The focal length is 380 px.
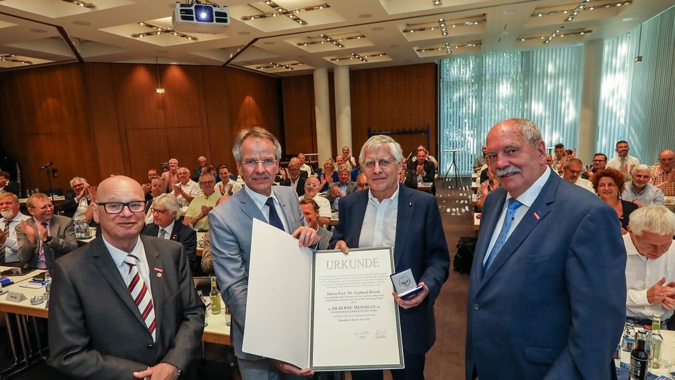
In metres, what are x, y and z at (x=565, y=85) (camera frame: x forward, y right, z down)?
(13.52, 8.21, -3.77)

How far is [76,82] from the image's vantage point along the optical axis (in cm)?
1061

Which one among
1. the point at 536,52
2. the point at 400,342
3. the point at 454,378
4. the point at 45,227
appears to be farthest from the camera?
the point at 536,52

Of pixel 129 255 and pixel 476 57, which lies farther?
pixel 476 57

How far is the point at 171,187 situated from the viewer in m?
8.63

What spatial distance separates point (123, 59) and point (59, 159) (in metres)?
3.67

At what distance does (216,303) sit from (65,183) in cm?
1129

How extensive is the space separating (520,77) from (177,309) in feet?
49.4

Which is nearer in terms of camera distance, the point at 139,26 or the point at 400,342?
the point at 400,342

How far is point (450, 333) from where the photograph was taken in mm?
4185

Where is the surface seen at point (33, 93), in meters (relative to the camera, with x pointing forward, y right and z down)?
(11.21, -9.09, -2.88)

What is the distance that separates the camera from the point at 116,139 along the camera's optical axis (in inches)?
438

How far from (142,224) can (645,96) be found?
1243 cm

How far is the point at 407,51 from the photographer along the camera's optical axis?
38.8 feet

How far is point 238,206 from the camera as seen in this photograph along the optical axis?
6.10 ft

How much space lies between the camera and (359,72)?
50.3ft

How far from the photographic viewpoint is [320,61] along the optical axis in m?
12.8

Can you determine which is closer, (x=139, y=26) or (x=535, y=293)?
(x=535, y=293)

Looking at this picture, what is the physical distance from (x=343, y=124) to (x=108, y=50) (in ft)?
25.6

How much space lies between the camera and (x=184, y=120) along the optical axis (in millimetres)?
12327

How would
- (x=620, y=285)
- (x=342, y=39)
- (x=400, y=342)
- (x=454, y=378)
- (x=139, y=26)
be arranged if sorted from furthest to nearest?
(x=342, y=39) → (x=139, y=26) → (x=454, y=378) → (x=400, y=342) → (x=620, y=285)

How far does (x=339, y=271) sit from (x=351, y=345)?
0.35 meters

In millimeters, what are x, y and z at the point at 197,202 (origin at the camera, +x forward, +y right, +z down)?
(6213, -2311, 203)
